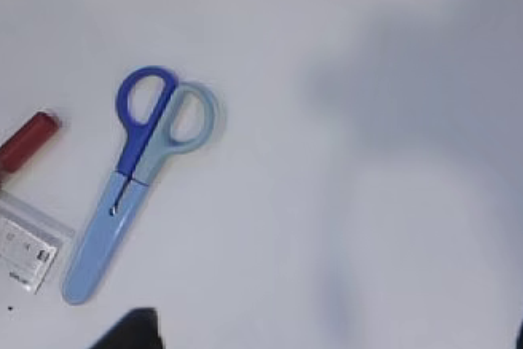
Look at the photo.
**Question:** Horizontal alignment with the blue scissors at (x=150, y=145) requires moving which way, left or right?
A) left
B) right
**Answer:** A) left

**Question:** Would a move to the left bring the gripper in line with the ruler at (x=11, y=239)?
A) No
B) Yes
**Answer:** B) Yes

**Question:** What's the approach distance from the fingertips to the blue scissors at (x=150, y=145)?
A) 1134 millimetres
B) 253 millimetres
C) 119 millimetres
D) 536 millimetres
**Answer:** B) 253 millimetres

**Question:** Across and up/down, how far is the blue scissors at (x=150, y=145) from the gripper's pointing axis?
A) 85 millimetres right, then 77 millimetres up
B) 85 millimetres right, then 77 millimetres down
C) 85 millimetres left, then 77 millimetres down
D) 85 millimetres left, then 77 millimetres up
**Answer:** C) 85 millimetres left, then 77 millimetres down

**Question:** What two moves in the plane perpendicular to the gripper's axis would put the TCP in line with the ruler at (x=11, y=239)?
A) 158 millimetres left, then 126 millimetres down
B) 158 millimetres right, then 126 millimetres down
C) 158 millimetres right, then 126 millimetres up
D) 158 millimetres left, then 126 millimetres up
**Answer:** A) 158 millimetres left, then 126 millimetres down

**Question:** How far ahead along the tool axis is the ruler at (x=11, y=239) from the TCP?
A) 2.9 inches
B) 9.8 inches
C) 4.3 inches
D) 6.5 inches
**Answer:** B) 9.8 inches

